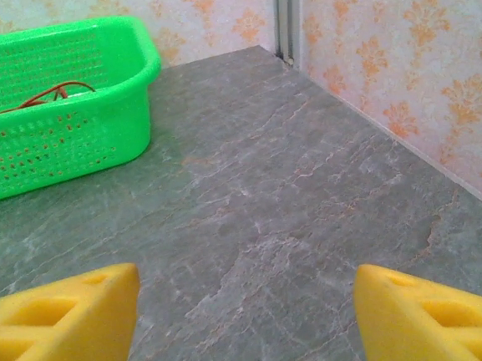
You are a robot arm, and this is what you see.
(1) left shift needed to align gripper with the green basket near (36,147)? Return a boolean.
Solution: true
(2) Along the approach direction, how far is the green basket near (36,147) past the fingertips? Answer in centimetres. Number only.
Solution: 18.9
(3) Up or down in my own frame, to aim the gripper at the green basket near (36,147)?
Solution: down
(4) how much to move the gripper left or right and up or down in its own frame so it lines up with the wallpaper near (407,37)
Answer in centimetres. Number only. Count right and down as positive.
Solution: (17.8, -3.5)
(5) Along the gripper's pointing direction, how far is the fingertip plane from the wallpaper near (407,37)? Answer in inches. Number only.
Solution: 12.4
